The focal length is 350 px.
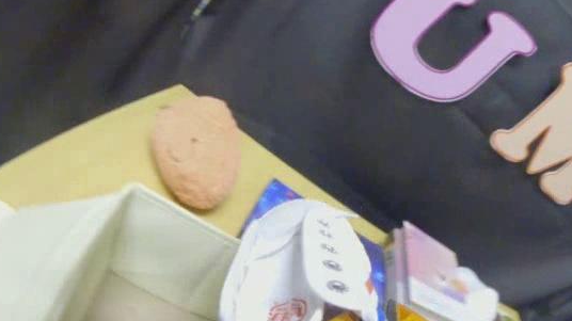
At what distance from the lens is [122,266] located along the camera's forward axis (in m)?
0.336

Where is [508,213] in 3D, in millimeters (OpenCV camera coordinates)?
(567, 160, 764)

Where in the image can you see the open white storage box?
[47, 287]

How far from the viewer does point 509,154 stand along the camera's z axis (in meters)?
0.708

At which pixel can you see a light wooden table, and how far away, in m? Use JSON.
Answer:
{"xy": [90, 148], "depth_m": 0.474}

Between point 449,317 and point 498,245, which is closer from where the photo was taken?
point 449,317

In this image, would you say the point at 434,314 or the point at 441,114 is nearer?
the point at 434,314

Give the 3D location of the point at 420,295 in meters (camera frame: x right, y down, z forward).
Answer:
(0.195, 0.240, 0.468)

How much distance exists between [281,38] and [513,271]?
0.962 metres

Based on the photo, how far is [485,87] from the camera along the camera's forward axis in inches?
26.47

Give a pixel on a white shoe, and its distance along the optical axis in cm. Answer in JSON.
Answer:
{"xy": [292, 282], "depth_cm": 15.5}

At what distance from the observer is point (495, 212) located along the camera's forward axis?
77.3cm

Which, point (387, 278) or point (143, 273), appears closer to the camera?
point (143, 273)

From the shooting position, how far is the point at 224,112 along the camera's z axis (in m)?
0.542

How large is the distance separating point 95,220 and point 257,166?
462mm

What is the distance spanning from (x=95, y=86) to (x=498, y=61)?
2.899ft

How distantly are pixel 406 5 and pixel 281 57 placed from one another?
0.306 meters

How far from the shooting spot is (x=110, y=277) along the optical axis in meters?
0.335

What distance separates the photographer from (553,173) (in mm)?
691

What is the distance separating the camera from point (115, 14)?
1.848 feet
